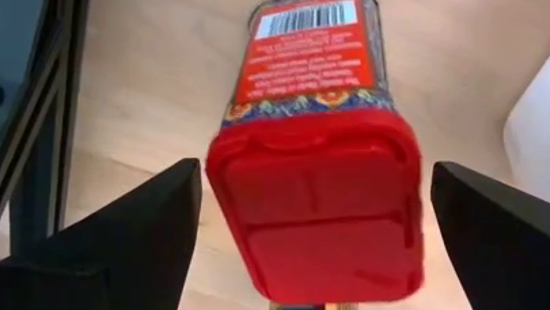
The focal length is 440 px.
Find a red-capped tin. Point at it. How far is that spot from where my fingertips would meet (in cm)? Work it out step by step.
Where the fingertips would meet: pixel (307, 180), depth ≈ 11.0 cm
Red-capped tin: pixel (315, 144), depth ≈ 8.6 cm
Ahead = object depth − fingertip depth = 8.6 − 11.0 = -2.4 cm
Right of the fingertips ≈ -0.1 cm
Down from the fingertips ≈ -1.1 cm
Distance = √(ahead² + right² + down²) = √((-2.4)² + (-0.1)² + (-1.1)²) = 2.6 cm
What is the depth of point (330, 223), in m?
0.098
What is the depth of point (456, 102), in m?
0.176
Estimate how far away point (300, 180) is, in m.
0.090
